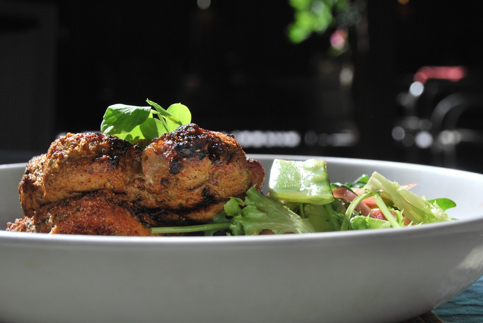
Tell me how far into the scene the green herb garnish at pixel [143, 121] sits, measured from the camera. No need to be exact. Roughly 0.33 metres
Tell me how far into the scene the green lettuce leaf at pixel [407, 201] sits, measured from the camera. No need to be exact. Roughly 0.36 metres
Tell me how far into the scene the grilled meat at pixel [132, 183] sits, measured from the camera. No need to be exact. Roughly 0.31 metres
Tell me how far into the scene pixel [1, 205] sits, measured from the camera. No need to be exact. Roughly 0.39 metres
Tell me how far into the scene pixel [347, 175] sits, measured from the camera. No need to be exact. Roughly 0.45 metres
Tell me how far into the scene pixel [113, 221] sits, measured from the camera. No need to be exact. Roughly 0.30 metres
